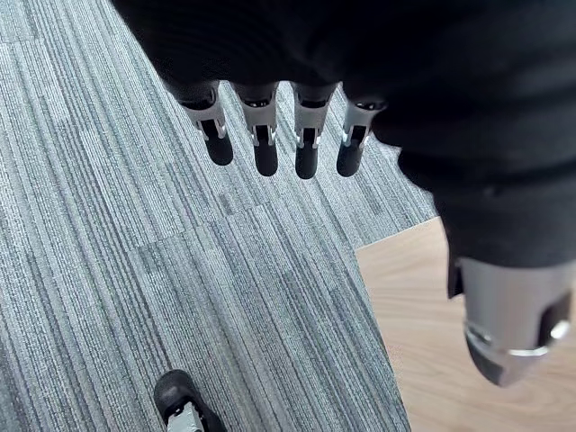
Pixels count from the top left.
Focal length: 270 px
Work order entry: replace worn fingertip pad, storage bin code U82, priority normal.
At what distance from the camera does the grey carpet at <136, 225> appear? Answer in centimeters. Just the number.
47.8
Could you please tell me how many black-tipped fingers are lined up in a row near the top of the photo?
There are four fingers in the row.
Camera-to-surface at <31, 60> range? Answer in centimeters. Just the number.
50.5
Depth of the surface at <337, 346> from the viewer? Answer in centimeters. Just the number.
51.9
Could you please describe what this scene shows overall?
The view looks down past a black and silver robotic hand towards a floor covered in grey striped carpet. A pale wood-grain surface is visible at the lower right. Another dark-tipped part with some silver on it pokes in at the bottom edge.
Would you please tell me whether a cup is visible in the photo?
No, there is no cup in view.
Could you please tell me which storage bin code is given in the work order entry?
Bin code U82.
